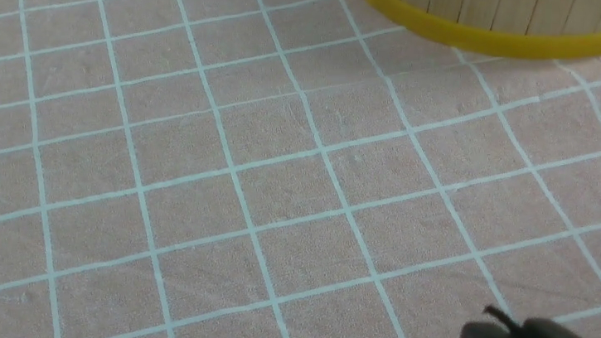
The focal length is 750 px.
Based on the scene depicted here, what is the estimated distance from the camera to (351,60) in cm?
43.7

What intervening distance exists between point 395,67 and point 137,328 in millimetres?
209

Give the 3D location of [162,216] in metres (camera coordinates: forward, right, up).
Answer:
(0.363, -0.067, -0.023)

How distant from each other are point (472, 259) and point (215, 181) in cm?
12.9

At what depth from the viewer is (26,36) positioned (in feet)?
1.459

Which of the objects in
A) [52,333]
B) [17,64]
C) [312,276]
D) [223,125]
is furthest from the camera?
[17,64]

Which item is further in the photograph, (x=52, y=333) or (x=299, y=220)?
(x=299, y=220)

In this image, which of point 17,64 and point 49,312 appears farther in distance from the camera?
point 17,64

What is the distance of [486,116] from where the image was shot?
16.14 inches

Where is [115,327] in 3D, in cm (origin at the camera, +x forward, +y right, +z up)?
(32.4, -8.2, -7.0)

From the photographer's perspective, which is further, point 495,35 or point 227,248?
point 495,35

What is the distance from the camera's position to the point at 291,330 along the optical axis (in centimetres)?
32.7

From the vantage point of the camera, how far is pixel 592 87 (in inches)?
16.72

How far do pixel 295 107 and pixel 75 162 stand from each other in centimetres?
12.2

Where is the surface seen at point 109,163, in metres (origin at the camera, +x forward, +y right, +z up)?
(0.383, -0.100, 0.003)

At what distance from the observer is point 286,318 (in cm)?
33.0

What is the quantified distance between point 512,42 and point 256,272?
0.199 metres

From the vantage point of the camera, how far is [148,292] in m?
0.336

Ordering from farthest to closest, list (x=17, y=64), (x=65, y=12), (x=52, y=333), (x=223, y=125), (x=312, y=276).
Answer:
(x=65, y=12), (x=17, y=64), (x=223, y=125), (x=312, y=276), (x=52, y=333)

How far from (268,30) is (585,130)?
183mm

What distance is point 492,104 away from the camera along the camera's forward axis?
0.415 m

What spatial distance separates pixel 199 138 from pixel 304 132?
0.056 m

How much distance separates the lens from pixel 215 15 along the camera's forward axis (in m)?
0.461
